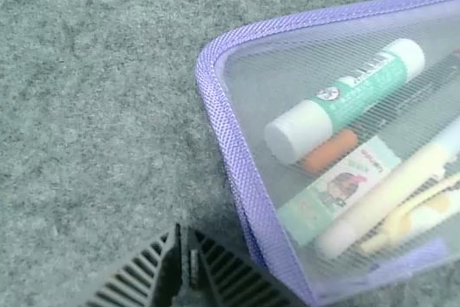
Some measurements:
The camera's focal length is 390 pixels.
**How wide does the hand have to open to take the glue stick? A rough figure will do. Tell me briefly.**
Around 2cm across.

